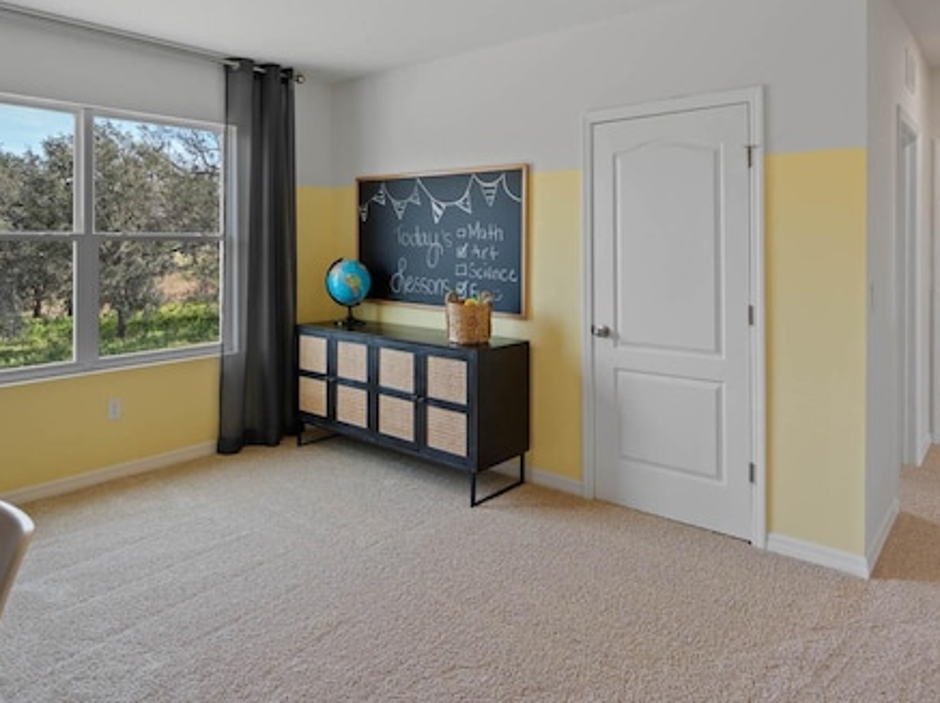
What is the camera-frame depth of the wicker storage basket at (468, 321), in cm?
369.1
